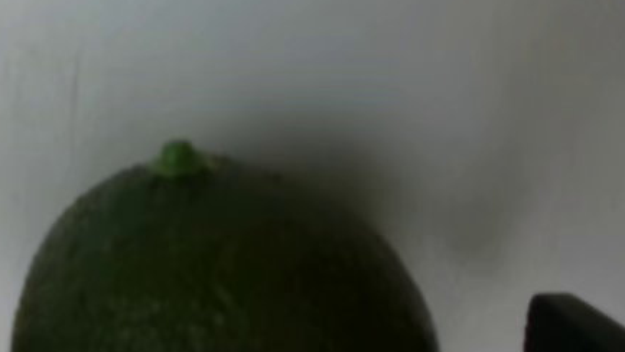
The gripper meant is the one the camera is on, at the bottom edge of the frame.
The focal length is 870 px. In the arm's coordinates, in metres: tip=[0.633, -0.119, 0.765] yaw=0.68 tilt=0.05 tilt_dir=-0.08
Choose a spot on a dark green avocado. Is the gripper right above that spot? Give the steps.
Dark green avocado: at (228, 328)
Going straight down, the gripper lands at: (210, 236)
Error right in the image ~ 0.000 m
Error up in the image ~ 0.017 m (measured in the arm's xy plane; from this camera angle, the point appears below the landing spot)
Image right, in the arm's axes = (cos(yaw), sin(yaw)) = (cos(0.68), sin(0.68)) = (0.778, 0.629)
Image up, in the arm's axes = (-sin(yaw), cos(yaw)) = (-0.629, 0.778)
Move = error right * image right + error up * image up = 0.000 * (0.778, 0.629) + 0.017 * (-0.629, 0.778) = (-0.011, 0.013) m
New position = tip + move = (0.633, -0.119) + (-0.011, 0.013) = (0.622, -0.106) m
Length of the move = sqrt((-0.011)**2 + 0.013**2) = 0.017 m
Lined up (within 0.02 m)? 0.017 < 0.02, so yes
